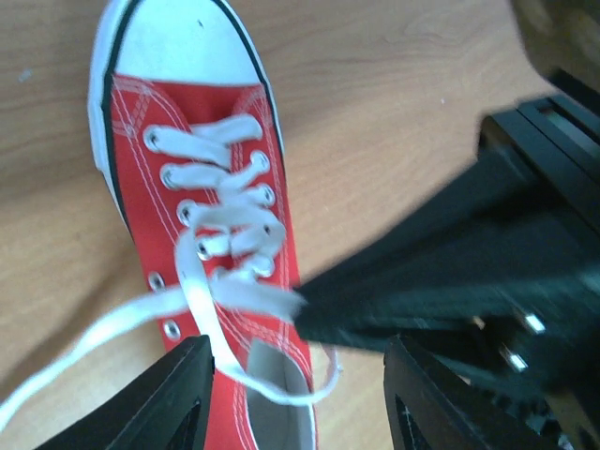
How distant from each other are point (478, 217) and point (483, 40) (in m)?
0.35

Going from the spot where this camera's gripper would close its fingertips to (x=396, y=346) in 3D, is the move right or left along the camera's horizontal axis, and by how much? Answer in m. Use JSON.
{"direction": "right", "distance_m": 0.023}

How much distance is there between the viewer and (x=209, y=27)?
6.17 inches

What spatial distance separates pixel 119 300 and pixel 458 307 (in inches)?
6.08

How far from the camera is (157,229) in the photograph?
147 mm

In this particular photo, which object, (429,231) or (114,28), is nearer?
(429,231)

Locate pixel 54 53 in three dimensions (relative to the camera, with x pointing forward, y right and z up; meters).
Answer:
(0.164, -0.109, 0.078)

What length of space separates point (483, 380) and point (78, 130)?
19.2 cm

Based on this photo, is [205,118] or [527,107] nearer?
[527,107]

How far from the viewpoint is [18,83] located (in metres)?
0.16

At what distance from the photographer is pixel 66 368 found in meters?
0.17

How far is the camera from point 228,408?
150mm

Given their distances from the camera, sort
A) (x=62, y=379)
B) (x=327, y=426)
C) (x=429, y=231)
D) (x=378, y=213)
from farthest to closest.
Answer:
(x=378, y=213)
(x=327, y=426)
(x=62, y=379)
(x=429, y=231)

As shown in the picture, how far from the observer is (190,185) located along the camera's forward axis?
15.1 cm

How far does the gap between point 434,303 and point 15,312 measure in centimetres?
16.8

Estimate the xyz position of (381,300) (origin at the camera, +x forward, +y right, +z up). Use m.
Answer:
(0.097, 0.022, -0.019)

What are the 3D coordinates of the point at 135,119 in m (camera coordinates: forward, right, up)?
(0.144, -0.064, 0.043)

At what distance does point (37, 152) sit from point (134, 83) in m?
0.06

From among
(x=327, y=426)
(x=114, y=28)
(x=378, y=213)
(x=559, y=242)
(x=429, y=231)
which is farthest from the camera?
(x=378, y=213)

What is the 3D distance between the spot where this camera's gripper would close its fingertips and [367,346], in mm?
28

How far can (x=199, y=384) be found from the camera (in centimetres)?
8.5

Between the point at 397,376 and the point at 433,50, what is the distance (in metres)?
0.32

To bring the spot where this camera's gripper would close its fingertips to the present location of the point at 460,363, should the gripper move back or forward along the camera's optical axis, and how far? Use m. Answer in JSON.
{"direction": "forward", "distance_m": 0.018}

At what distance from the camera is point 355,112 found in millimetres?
267

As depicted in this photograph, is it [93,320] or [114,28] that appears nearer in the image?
[114,28]

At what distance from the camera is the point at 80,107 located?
0.17 metres

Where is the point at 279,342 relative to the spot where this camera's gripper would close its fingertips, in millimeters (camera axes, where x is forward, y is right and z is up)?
(62, -8, -15)
